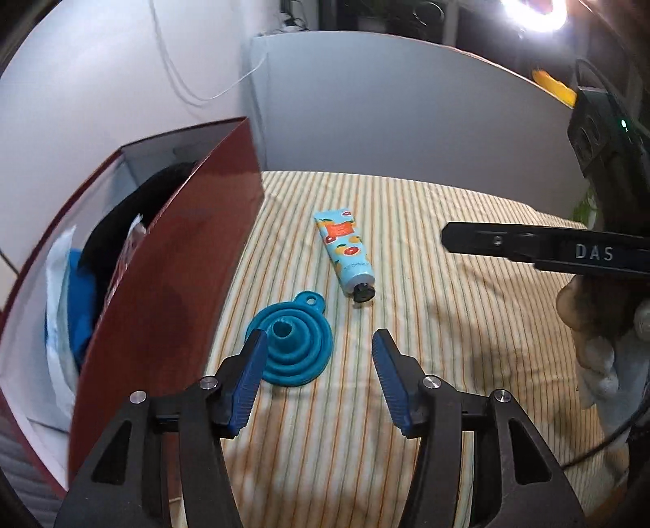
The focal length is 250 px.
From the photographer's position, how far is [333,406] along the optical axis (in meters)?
0.160

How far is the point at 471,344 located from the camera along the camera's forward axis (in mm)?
178

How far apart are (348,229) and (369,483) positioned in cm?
22.2

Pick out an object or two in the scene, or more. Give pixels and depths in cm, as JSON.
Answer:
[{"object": "desk", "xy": [521, 359], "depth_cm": 16.3}]

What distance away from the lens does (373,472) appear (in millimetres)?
129

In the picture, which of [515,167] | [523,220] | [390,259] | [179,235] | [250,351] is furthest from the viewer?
[515,167]

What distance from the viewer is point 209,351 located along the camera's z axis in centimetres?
17.8

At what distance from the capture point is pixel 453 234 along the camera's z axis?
14.0 centimetres

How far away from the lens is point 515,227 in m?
0.101

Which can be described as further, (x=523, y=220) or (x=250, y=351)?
(x=523, y=220)

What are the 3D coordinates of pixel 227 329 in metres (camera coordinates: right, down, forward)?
(-0.079, 0.050, 0.198)

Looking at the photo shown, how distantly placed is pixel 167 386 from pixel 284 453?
0.093 m

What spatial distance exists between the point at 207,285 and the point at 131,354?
3.50 inches

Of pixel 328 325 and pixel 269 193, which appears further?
pixel 269 193

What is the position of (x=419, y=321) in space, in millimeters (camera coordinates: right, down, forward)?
(83, 42, 195)

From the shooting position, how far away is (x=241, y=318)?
205mm

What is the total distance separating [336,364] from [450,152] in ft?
2.106

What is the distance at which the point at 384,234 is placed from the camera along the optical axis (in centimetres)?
25.3
